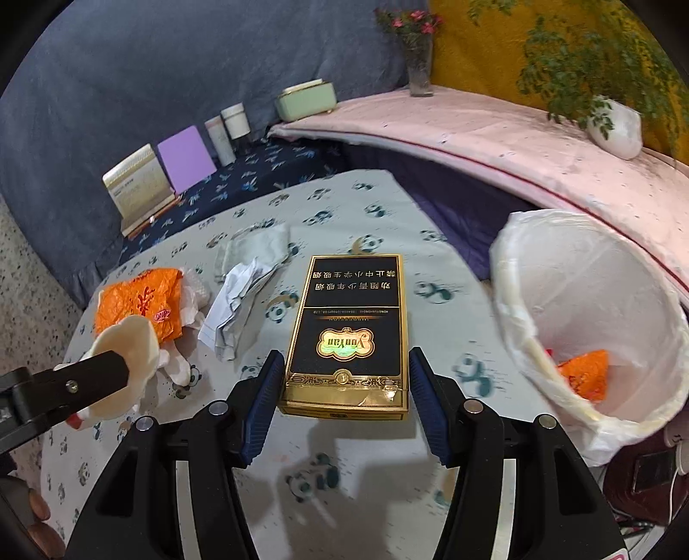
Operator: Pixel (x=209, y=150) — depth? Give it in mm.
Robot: 774 mm
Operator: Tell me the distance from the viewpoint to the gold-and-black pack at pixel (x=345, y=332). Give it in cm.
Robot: 12.3 cm
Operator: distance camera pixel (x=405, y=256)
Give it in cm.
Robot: 24.9 cm
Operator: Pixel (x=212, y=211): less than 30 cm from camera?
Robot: no
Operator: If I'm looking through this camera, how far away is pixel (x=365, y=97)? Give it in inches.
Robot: 33.8 in
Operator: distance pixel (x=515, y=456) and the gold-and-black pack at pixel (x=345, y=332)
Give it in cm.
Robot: 9.0 cm
